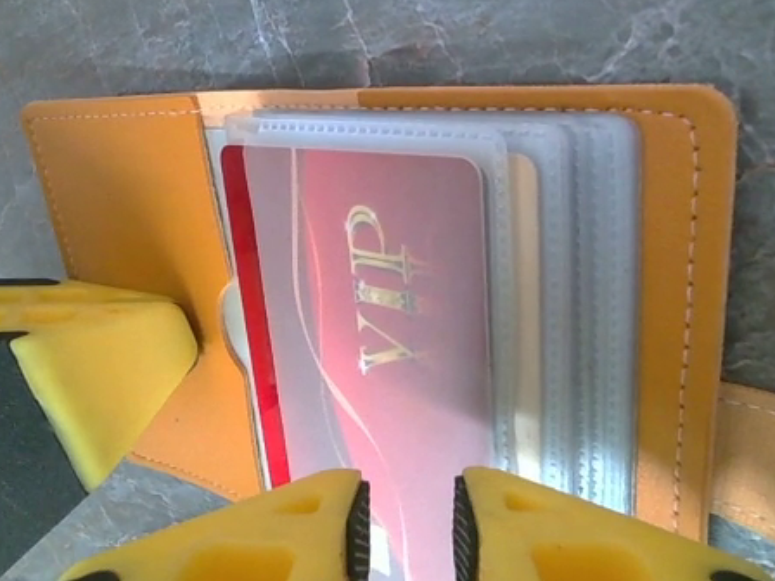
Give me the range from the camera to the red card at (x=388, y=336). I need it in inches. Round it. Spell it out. four inches
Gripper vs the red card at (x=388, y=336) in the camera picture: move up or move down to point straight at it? up
